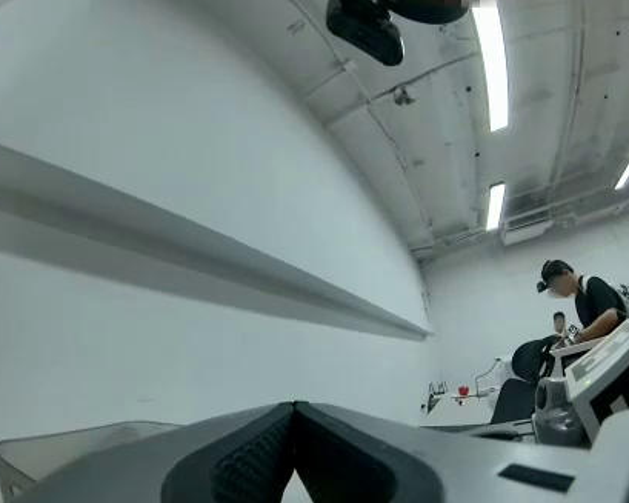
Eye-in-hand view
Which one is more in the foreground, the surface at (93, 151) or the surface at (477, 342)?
the surface at (93, 151)
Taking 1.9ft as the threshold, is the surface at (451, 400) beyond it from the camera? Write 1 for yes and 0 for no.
1
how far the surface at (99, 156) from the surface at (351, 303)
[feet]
approx. 4.1ft
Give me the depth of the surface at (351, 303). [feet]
approx. 4.2ft
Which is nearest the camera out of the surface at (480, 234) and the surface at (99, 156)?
the surface at (99, 156)
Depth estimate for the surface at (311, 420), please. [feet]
approx. 0.3ft
